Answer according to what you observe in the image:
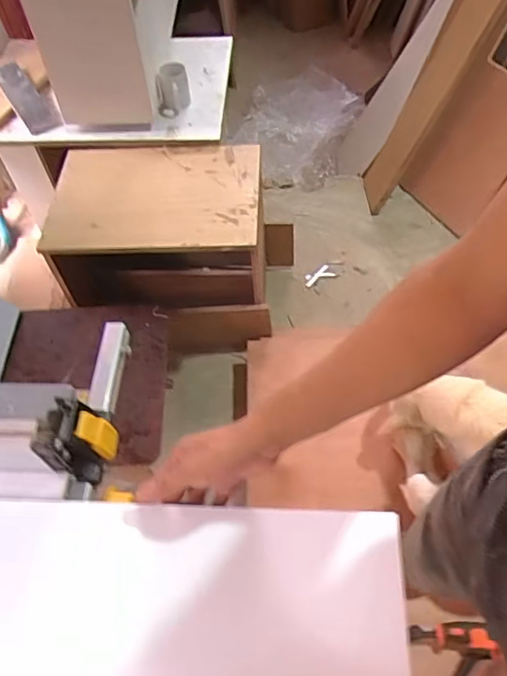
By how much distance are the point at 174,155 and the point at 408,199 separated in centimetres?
91.4

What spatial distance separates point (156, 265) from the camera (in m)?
1.591

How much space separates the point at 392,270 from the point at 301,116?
1.232 metres

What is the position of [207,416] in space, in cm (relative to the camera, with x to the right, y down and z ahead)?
(-13.4, 22.8, 155.8)

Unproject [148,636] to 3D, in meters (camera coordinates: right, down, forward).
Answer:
(-0.095, 0.269, 0.483)

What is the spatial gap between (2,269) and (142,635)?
1552 millimetres

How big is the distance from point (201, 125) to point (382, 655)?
140.2 cm

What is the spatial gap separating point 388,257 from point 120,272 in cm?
88.6

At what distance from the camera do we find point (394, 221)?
1965 mm

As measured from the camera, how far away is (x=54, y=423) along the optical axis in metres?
0.553

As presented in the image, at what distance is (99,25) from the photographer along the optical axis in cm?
126.0

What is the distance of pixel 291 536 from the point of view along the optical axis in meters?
0.540

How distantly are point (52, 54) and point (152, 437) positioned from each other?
92.6 centimetres

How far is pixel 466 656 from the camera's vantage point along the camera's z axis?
1.110 metres

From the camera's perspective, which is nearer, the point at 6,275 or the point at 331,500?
the point at 331,500

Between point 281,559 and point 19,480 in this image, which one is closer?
point 281,559

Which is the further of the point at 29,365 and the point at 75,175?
the point at 75,175

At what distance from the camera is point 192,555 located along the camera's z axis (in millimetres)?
527

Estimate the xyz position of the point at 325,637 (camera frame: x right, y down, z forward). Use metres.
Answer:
(0.066, 0.278, 0.494)

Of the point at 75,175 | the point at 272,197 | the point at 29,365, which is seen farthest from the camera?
the point at 272,197

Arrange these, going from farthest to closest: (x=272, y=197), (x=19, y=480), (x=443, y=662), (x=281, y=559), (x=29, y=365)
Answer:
(x=272, y=197), (x=29, y=365), (x=443, y=662), (x=19, y=480), (x=281, y=559)

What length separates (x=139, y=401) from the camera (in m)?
1.220

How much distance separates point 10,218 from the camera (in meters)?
1.970
